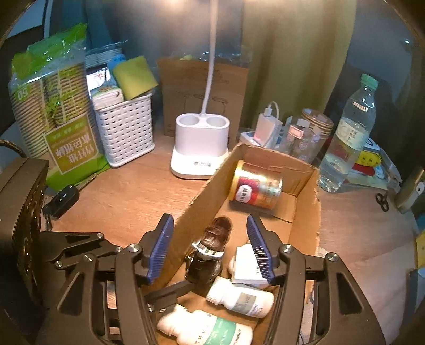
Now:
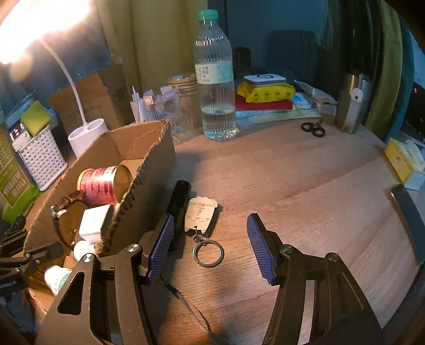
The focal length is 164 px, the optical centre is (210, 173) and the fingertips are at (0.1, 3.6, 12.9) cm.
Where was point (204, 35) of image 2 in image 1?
[363, 101]
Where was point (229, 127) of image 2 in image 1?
[338, 183]
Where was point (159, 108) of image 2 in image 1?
[303, 145]
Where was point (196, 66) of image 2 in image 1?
[345, 123]
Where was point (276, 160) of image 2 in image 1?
[360, 225]
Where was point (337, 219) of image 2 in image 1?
[378, 283]
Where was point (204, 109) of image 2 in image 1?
[328, 157]
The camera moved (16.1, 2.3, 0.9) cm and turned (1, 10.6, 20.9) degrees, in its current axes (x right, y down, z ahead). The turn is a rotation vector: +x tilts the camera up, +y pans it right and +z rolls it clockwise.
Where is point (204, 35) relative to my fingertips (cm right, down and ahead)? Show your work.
Same point in image 1: (363, 101)
Lens distortion: too large to triangulate
Estimated depth ≈ 18.0 cm
Right of the camera ≈ -0.8 cm
Down from the camera ≈ -20.5 cm
Offset = (right, down, depth) - fingertips = (-0.8, -20.5, 18.0) - (0.1, 3.6, 12.9) = (-0.9, -24.1, 5.1) cm
Would the fingertips close on that exact spot? no
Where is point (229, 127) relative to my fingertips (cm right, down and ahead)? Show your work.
Same point in image 1: (338, 183)
Lens distortion: too large to triangulate
Estimated depth ≈ 28.1 cm
Right of the camera ≈ 3.4 cm
Down from the camera ≈ -8.2 cm
Offset = (right, down, depth) - fingertips = (3.4, -8.2, 28.1) - (0.1, 3.6, 12.9) = (3.3, -11.8, 15.2) cm
Would the fingertips close on that exact spot? no
